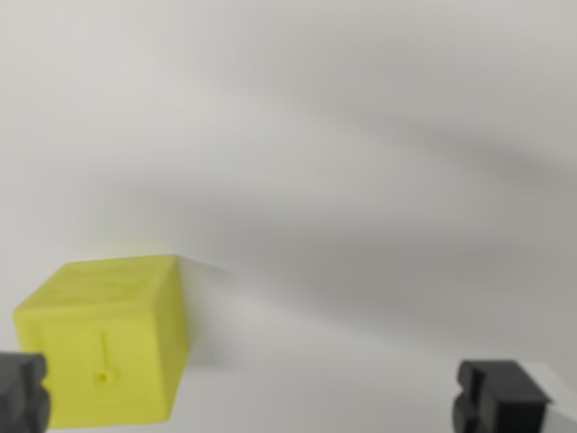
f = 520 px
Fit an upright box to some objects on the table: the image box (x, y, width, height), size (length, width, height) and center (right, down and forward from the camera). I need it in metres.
yellow cube: [13, 255, 175, 173]; [0.057, 0.057, 0.052]; [-0.077, 0.052, 0.226] m

